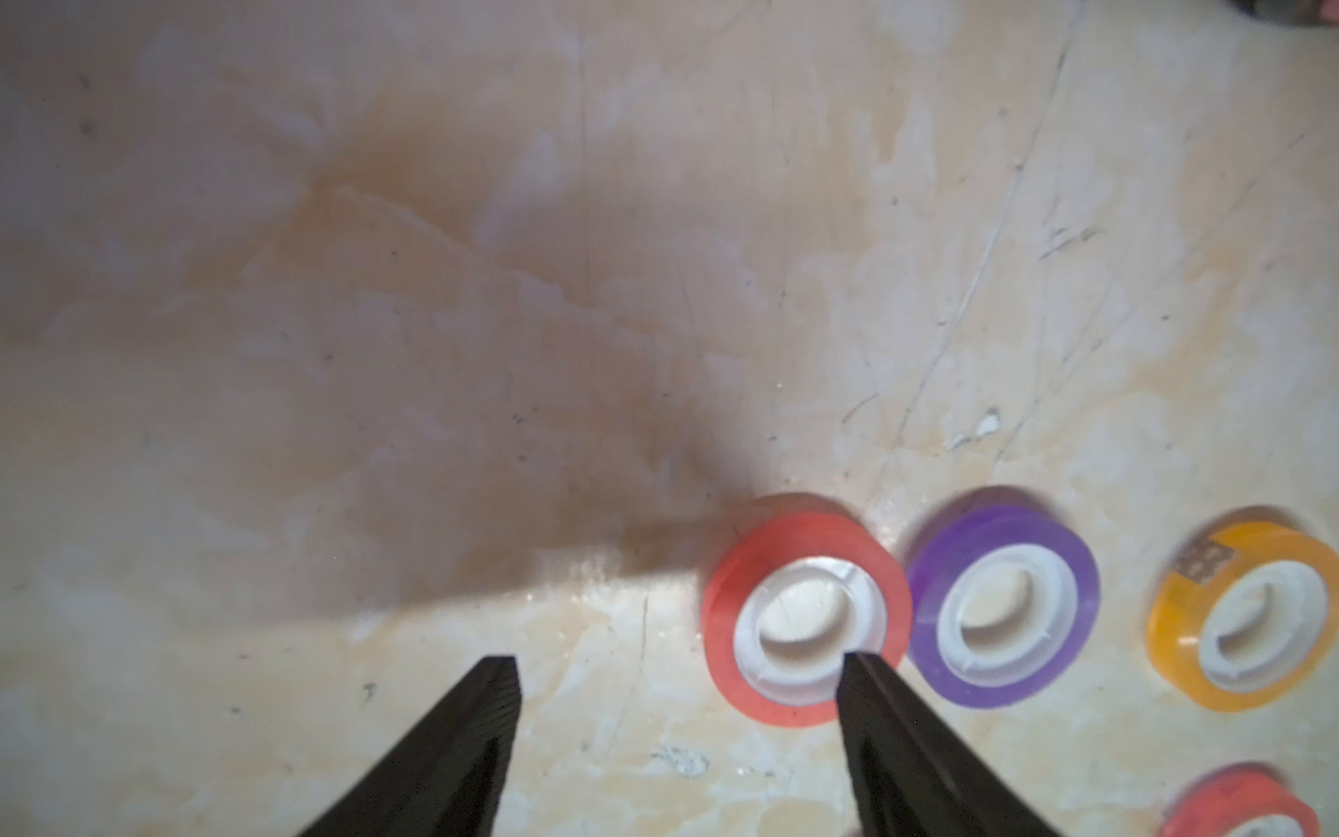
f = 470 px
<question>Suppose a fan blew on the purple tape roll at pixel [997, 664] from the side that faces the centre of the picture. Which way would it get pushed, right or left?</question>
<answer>right</answer>
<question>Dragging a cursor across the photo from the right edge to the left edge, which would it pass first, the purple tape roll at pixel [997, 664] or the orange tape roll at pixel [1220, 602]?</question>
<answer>the orange tape roll</answer>
